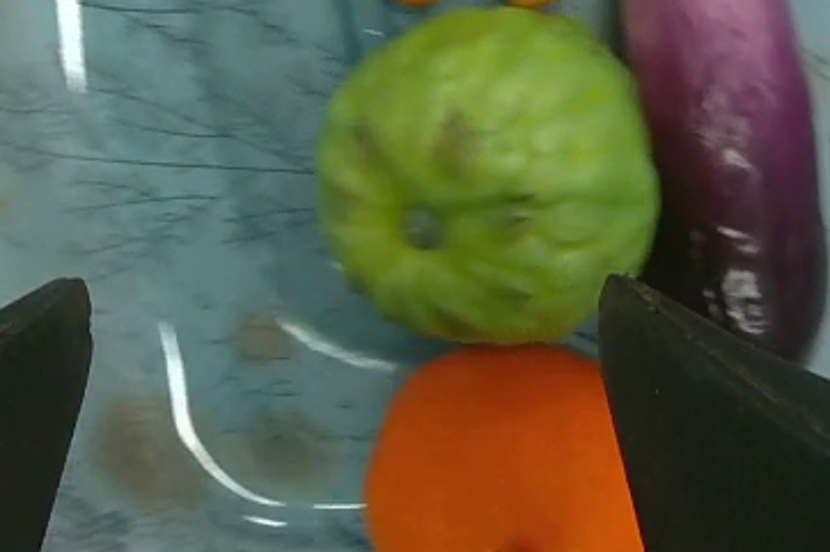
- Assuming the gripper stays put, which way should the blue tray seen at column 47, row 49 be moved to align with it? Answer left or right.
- Right.
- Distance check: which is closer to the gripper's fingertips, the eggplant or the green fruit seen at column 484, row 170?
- The green fruit.
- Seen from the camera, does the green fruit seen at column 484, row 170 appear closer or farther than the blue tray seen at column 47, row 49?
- Closer.
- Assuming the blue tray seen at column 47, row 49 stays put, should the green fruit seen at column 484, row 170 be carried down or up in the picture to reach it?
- Up.
